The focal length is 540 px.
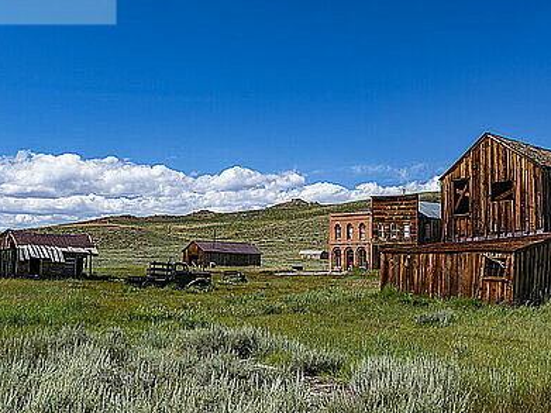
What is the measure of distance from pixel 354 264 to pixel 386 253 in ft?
107

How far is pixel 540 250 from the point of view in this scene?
57.1ft

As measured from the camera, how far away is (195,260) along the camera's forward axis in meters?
69.8

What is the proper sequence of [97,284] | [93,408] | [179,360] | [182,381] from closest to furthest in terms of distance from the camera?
[93,408] → [182,381] → [179,360] → [97,284]

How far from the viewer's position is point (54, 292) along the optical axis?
23655 mm

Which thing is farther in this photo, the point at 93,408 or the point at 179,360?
the point at 179,360

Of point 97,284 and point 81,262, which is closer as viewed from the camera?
point 97,284

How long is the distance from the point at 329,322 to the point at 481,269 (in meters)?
6.35

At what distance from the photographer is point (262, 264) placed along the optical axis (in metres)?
75.6

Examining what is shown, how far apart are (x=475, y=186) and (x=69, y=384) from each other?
1948 cm

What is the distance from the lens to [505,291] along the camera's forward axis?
16.4m

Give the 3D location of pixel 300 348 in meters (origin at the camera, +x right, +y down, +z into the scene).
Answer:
(0.42, 2.30, 8.67)

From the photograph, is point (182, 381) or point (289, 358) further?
point (289, 358)

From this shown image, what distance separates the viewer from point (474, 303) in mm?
16503

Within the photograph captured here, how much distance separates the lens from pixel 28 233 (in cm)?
4237

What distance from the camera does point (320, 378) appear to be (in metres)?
7.62

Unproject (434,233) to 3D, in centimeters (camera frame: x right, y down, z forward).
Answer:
(1462, 248, 4808)

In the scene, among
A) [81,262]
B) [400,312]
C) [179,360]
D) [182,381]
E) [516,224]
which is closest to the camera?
[182,381]

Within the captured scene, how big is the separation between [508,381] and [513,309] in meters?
10.2

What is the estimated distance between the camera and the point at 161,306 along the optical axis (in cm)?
1844

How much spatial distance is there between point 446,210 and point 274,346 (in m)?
15.6

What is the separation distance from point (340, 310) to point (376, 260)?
114 ft

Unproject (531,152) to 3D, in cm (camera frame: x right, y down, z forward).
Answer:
(1066, -222, 2138)
